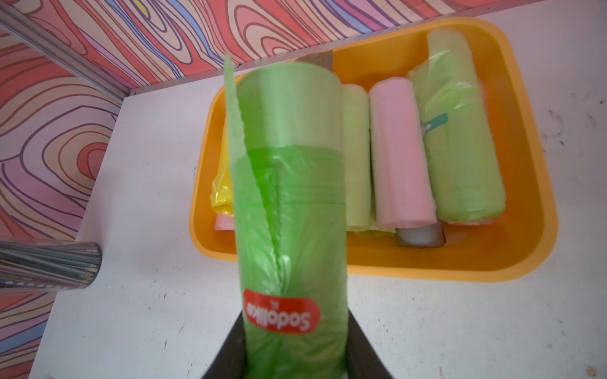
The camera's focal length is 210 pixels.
If the image is read out row by row starting from the top, is the pale green roll at [357, 124] reached after the red label at [281, 315]?
[A] yes
[B] no
=> [B]
Does the pale green roll at [357, 124] fail to be farther from the lens than the red label at [281, 315]?
[A] yes
[B] no
=> [B]
